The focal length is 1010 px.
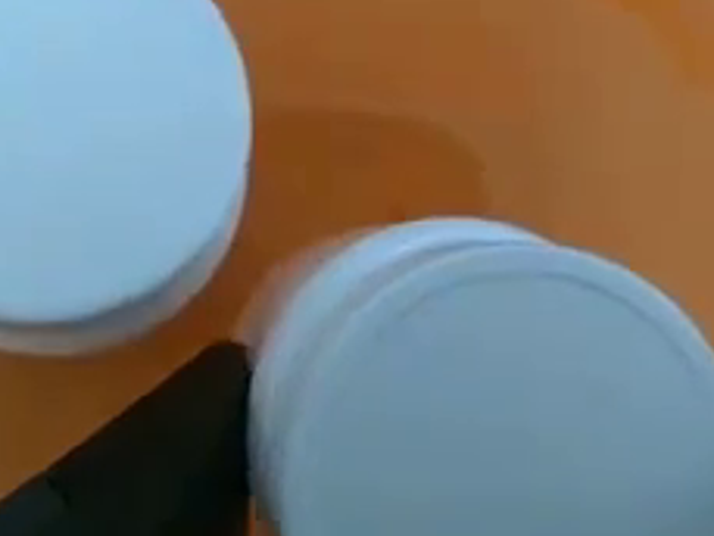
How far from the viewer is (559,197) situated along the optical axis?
0.523 feet

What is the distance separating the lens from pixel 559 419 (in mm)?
77

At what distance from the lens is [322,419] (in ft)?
0.247

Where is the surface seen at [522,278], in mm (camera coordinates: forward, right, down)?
(77, 12, 1)

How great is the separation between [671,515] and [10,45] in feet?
0.204

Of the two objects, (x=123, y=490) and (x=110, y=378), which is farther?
(x=110, y=378)

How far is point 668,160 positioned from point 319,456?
0.355 feet

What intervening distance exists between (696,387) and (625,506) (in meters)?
0.011

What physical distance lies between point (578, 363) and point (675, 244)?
0.093m

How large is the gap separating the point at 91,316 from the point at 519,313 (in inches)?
1.29

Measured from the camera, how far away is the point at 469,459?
7.7 centimetres

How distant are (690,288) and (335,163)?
6.1cm

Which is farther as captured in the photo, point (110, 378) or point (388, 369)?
point (110, 378)

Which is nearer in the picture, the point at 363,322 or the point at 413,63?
the point at 363,322

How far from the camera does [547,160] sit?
16.0cm

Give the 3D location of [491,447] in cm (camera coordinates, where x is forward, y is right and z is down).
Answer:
(7.7, 1.0, 1.3)

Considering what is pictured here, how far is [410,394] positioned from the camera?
7.6 cm

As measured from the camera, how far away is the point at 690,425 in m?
0.079

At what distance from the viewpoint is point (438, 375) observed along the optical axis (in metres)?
0.076

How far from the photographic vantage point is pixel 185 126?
3.09 inches

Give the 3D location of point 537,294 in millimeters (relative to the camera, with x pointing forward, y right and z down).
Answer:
(77, 14, 2)
